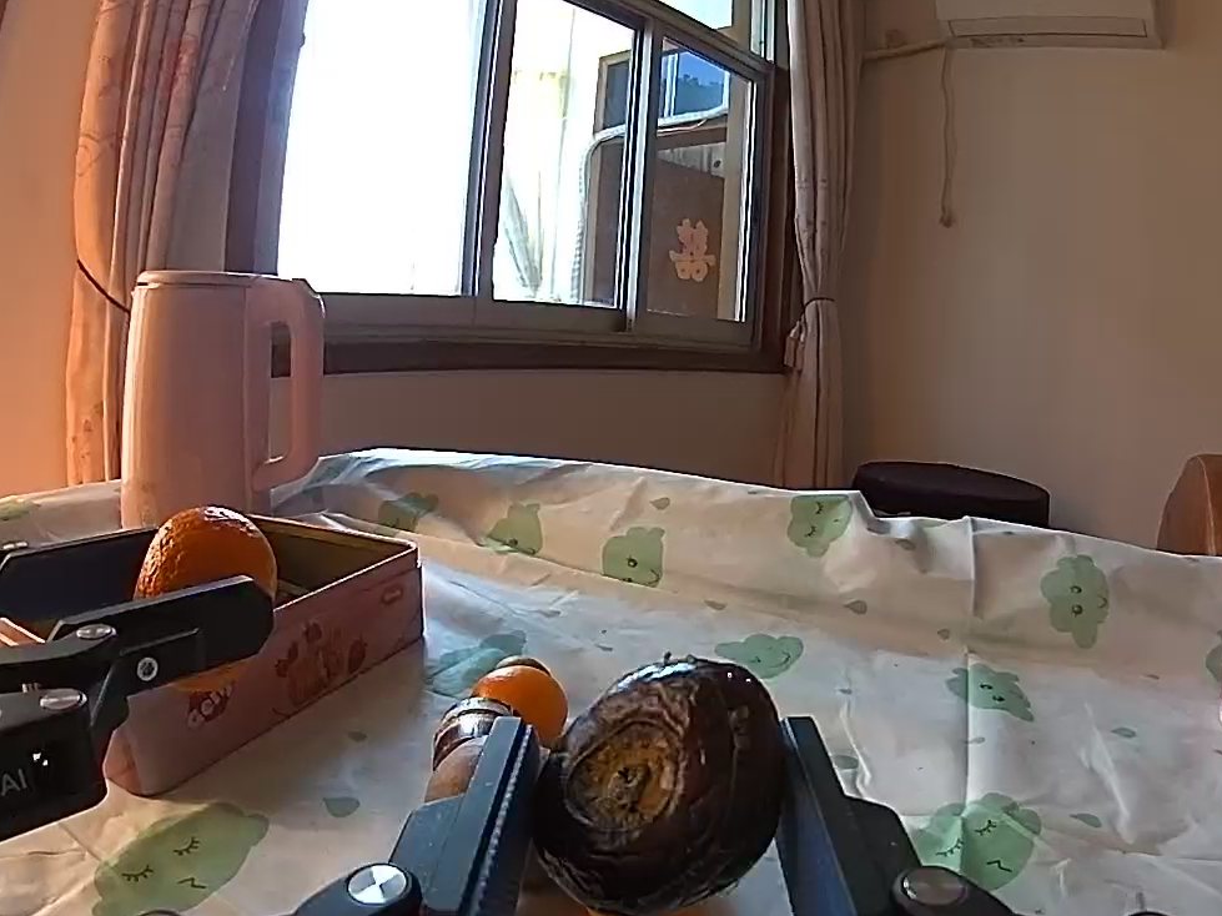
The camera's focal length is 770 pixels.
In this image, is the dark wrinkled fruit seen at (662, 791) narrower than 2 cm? no
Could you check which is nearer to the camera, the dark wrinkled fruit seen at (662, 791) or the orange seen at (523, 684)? dark wrinkled fruit
